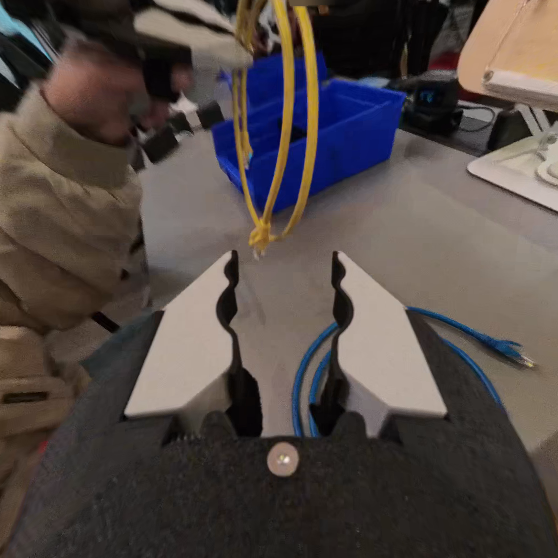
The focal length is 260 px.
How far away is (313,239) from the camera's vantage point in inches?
15.33

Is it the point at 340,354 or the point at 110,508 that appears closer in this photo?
the point at 110,508

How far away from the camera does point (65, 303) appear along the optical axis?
34.5 centimetres

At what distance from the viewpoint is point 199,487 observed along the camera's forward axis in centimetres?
4.6

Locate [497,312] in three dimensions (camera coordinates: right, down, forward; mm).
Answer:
(222, 34, 256)

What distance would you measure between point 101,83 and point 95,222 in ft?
0.457

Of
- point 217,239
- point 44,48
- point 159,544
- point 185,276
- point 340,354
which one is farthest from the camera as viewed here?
point 44,48

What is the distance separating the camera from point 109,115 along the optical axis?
0.252 meters

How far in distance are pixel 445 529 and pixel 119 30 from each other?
12.00 inches

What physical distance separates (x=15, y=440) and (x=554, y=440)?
0.487 metres

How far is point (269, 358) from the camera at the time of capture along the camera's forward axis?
0.923 feet

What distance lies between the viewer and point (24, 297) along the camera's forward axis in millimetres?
315

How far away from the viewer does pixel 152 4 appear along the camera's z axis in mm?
215

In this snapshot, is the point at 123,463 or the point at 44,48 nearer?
the point at 123,463

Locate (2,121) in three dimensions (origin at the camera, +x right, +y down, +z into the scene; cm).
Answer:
(-25.5, -14.5, 25.0)

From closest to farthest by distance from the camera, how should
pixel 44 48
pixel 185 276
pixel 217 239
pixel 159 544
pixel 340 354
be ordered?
pixel 159 544 → pixel 340 354 → pixel 185 276 → pixel 217 239 → pixel 44 48

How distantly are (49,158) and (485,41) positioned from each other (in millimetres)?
526

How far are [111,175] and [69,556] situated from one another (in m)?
0.331

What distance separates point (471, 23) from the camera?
2135 millimetres

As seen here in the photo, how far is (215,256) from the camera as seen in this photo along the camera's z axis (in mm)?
414

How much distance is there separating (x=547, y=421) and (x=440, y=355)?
0.218 meters

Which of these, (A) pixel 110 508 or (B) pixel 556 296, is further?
(B) pixel 556 296

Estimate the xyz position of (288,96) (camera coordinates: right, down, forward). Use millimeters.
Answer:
(6, -115, 164)
